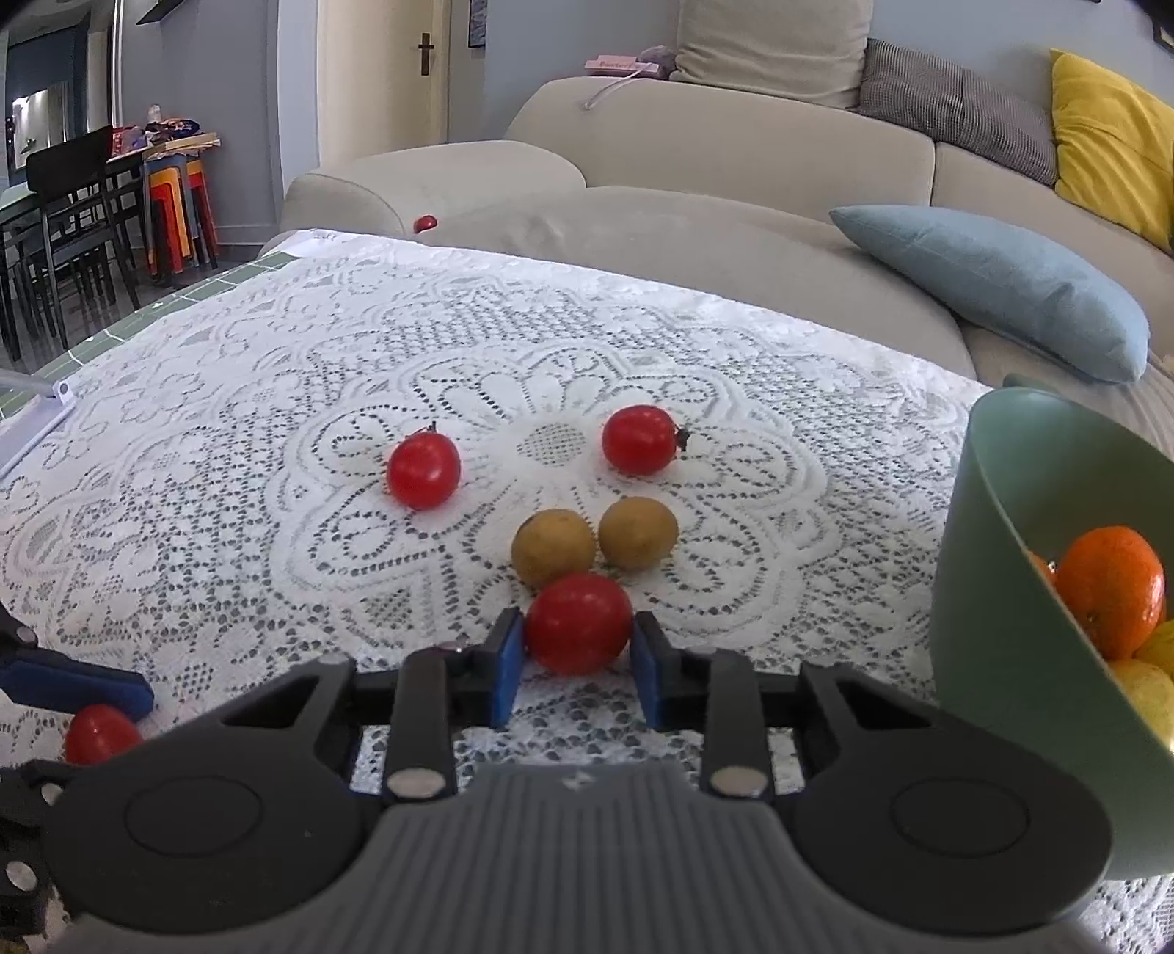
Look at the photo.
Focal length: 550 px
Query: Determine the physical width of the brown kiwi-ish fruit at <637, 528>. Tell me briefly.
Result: About 2.8cm.
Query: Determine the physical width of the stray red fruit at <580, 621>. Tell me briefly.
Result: About 2.6cm.
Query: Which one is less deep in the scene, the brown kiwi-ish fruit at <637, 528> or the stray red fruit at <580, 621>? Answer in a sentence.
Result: The stray red fruit is in front.
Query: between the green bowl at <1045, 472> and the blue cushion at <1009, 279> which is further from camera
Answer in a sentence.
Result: The farther one is the blue cushion.
